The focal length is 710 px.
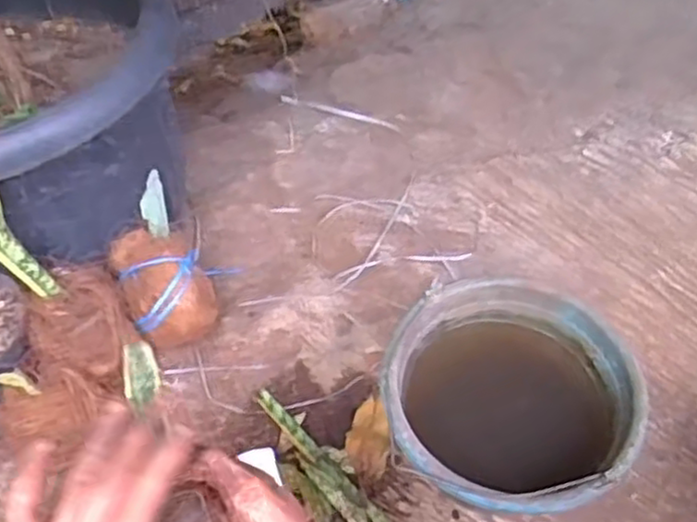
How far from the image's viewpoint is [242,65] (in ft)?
6.939

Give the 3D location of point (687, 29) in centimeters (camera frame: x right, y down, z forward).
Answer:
(70.9, -48.1, 148.3)

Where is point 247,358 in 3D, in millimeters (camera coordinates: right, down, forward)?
(-118, 119, 863)

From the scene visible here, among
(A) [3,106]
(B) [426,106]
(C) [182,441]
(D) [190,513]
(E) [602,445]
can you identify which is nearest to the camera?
(C) [182,441]

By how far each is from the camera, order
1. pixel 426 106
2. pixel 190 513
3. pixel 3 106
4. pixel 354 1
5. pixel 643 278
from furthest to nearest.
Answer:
pixel 354 1, pixel 426 106, pixel 643 278, pixel 3 106, pixel 190 513

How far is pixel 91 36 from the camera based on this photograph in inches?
37.48

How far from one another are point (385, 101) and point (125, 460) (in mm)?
971

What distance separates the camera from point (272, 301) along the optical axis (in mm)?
911

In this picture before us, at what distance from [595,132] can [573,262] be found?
267 millimetres

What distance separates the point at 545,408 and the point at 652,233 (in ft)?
1.270

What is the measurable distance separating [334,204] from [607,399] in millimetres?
494

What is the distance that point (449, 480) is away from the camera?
597mm

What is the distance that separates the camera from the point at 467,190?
3.387ft

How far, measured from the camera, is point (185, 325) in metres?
0.817

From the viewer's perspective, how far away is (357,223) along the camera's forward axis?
3.300 ft

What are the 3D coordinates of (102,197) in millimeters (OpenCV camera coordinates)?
(-249, -60, 789)

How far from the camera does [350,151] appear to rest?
3.600 feet

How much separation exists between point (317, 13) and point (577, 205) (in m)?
0.664

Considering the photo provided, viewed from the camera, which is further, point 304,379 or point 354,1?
point 354,1

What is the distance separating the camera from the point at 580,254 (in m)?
0.961

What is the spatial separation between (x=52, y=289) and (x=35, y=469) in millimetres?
417

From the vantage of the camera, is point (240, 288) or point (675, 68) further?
point (675, 68)

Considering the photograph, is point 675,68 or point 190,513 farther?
point 675,68
